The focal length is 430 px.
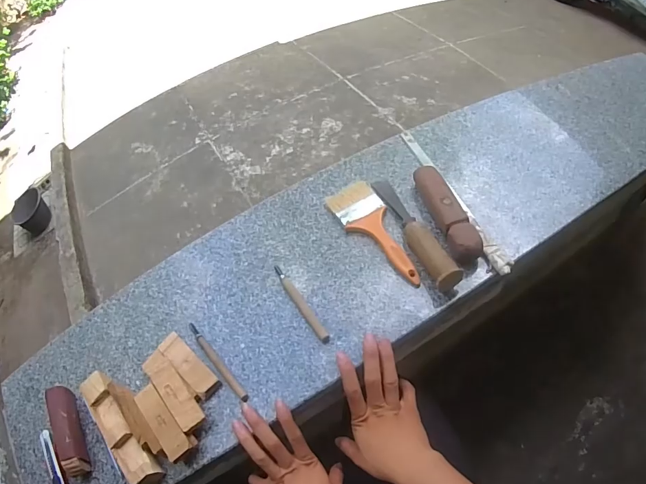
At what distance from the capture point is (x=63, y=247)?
1617mm

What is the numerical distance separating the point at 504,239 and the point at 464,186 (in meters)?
0.11

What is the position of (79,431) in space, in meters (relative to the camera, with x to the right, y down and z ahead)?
(-0.336, 0.227, 0.453)

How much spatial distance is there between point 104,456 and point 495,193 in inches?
26.03

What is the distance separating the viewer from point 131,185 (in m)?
1.97

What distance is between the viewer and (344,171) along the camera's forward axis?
2.151ft

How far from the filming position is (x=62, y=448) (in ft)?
1.36

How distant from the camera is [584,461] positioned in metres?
0.83

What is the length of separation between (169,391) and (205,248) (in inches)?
8.61

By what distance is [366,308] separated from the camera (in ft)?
1.68

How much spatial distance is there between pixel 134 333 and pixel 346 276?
0.30 metres

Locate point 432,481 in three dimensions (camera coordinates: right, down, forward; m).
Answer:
(0.105, 0.243, 0.371)

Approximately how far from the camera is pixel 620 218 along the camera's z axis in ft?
3.99

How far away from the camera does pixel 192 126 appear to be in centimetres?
221.4

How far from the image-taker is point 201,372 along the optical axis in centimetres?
48.1

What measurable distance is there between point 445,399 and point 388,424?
63.0 centimetres

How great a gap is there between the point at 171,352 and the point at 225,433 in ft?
0.41

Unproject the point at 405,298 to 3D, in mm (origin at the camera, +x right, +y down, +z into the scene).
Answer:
(102, 70, 516)
